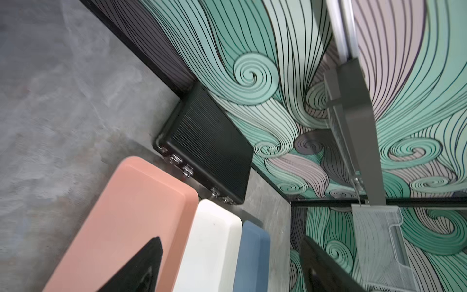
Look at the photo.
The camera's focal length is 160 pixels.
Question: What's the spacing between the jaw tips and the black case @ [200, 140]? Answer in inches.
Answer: 12.9 in

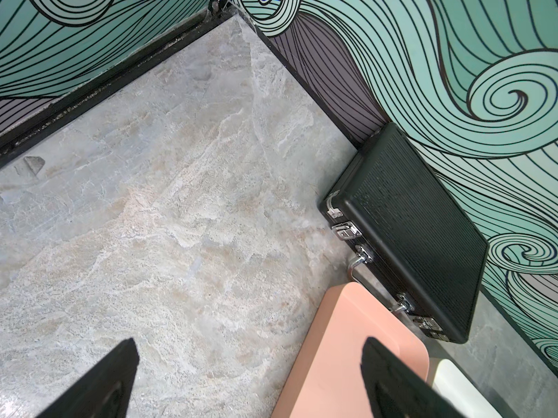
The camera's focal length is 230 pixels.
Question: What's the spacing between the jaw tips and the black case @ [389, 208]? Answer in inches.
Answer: 13.6 in

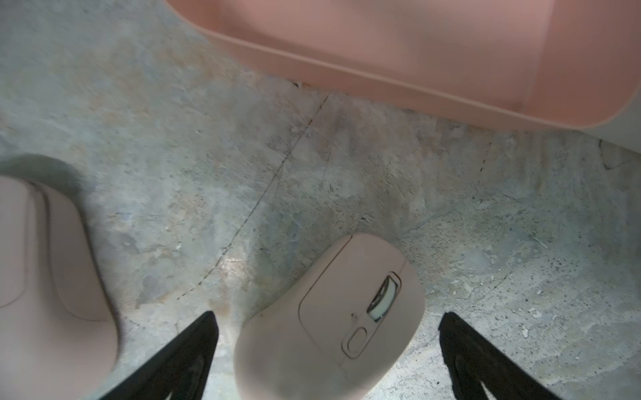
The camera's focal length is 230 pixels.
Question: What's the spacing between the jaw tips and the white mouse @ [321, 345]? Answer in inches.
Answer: 0.4 in

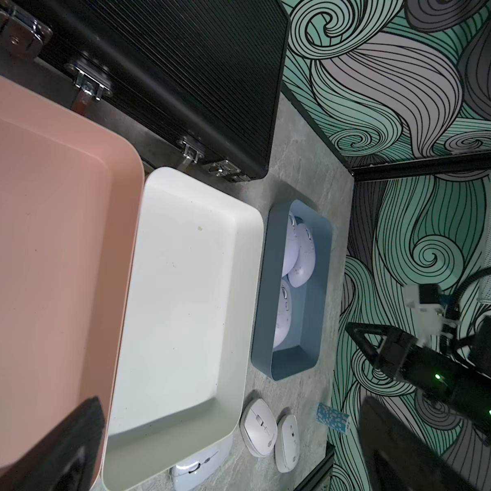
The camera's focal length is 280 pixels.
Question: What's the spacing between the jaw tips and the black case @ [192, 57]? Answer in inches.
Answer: 10.0 in

